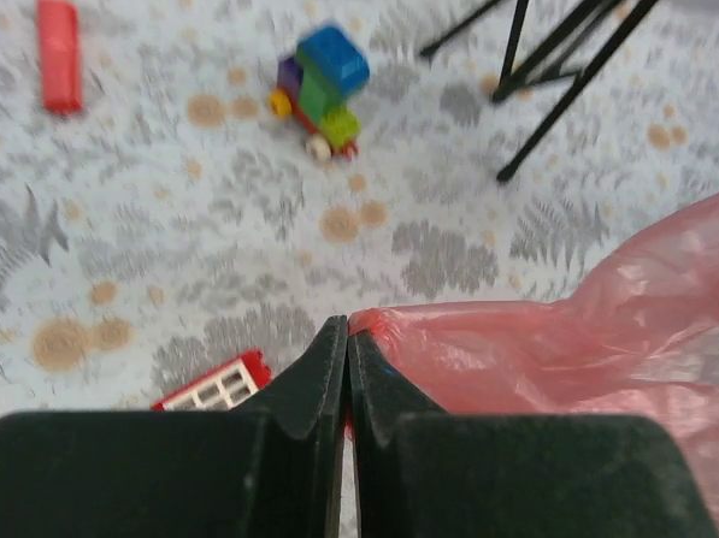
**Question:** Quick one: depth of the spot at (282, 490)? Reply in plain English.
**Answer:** The spot at (282, 490) sits 41 mm from the camera.

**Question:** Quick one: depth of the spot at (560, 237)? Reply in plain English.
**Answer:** The spot at (560, 237) sits 574 mm from the camera.

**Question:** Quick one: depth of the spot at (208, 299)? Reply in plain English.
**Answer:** The spot at (208, 299) sits 441 mm from the camera.

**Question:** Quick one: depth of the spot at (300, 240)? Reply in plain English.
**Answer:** The spot at (300, 240) sits 479 mm from the camera.

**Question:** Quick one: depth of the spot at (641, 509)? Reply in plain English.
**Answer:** The spot at (641, 509) sits 30 mm from the camera.

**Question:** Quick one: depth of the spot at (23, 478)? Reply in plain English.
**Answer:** The spot at (23, 478) sits 30 mm from the camera.

